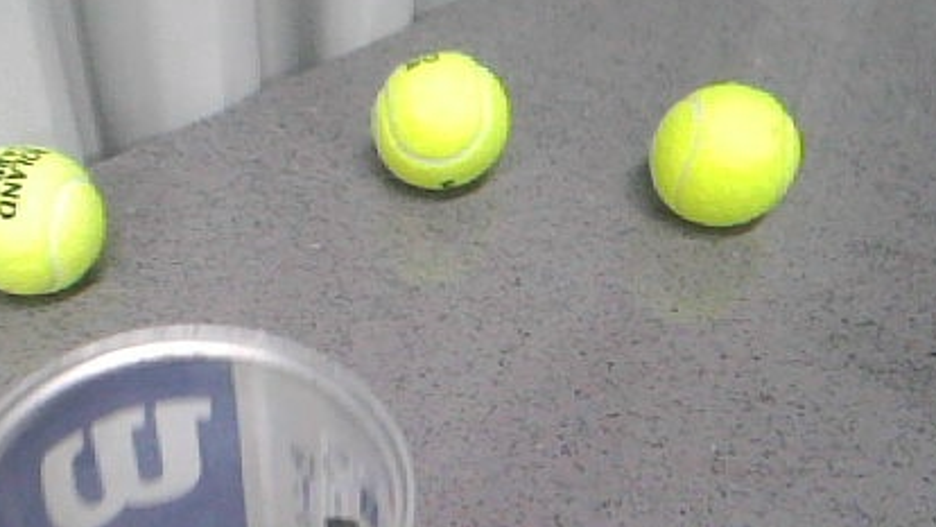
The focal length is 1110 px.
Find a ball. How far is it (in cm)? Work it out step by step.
Pixel: (28, 211)
Edges: (26, 145), (26, 295)
Apparent size = 295 - 145 = 150 px
Real size ≈ 7.0 cm
Distance = focal length × real size / apparent size = 1110 × 7.0 / 150 = 51.8 cm
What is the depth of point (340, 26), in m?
0.681
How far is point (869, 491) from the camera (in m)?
0.439
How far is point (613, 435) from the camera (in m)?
0.463
